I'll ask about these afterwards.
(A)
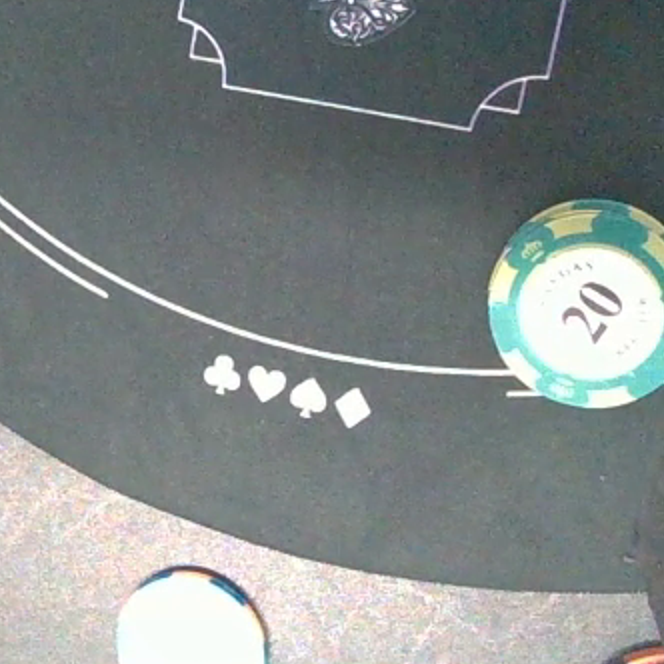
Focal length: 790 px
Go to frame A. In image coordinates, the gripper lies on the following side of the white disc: right.
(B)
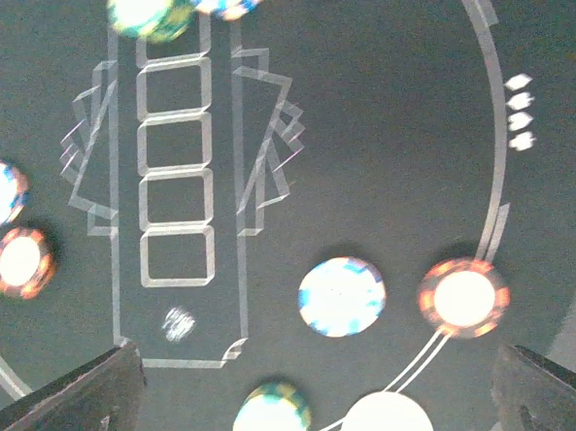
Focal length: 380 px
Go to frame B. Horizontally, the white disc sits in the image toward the right.
